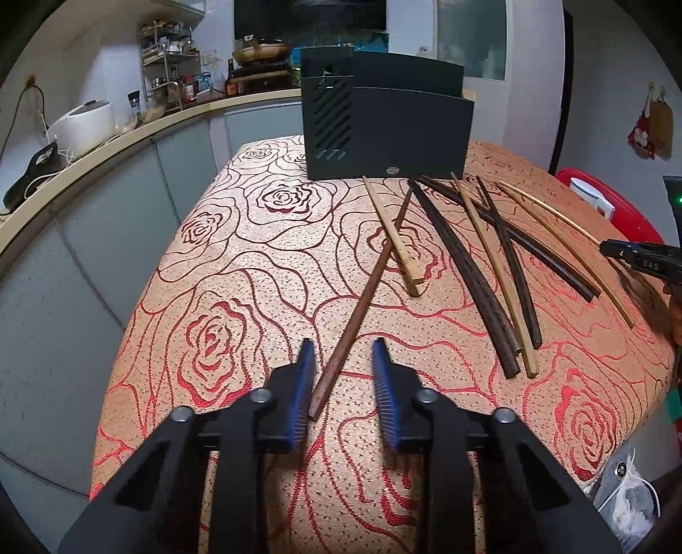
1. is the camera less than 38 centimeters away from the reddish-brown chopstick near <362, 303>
yes
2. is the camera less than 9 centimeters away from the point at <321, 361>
no
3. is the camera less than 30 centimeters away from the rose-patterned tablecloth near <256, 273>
yes
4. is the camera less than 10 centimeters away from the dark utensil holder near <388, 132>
no
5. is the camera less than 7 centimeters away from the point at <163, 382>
no
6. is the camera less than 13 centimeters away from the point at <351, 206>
no
